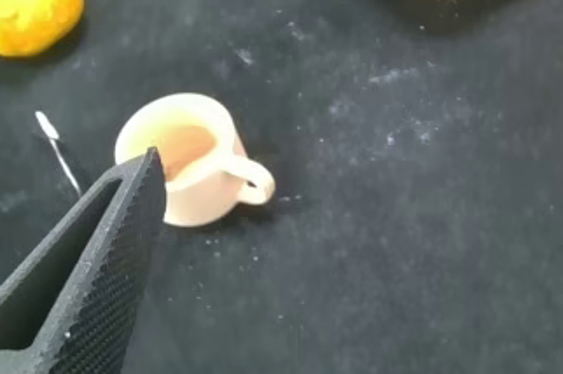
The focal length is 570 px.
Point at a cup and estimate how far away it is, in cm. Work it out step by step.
Position in the image: (184, 159)
Endpoints: (149, 103), (226, 214)
Size in the image = sqrt((226 - 149)^2 + (214 - 103)^2) = 135 px
Physical size: about 6.5 cm
Depth = focal length * physical size / size in the image = 570 * 6.5 / 135 = 27.4 cm
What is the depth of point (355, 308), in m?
0.245
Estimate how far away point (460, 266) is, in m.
0.248
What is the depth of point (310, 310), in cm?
24.8
